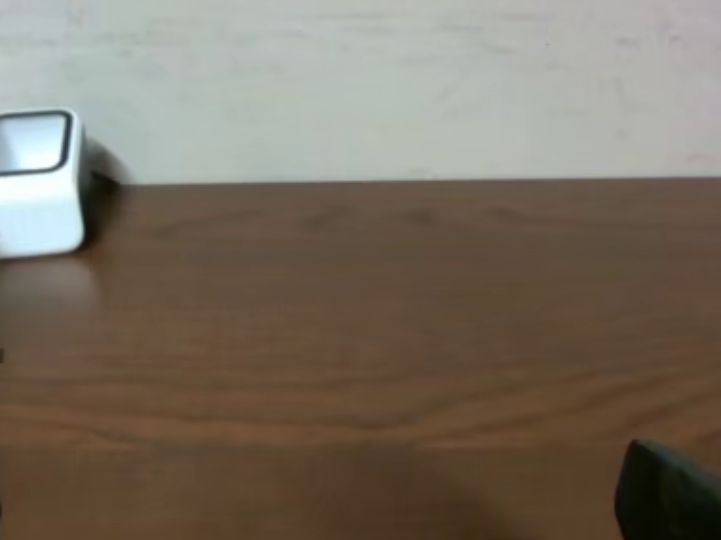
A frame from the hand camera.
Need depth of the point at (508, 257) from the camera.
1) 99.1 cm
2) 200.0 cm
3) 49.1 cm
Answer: 3
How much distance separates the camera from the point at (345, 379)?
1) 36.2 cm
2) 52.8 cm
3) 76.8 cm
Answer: 1
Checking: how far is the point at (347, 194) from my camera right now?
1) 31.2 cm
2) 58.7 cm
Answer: 2
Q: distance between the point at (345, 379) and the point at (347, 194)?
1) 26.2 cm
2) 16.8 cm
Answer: 1
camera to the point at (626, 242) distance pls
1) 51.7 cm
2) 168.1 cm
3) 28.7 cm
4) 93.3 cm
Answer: 1
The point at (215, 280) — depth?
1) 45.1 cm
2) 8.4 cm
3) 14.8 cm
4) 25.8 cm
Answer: 1
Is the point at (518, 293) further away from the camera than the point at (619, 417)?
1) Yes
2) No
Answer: 1
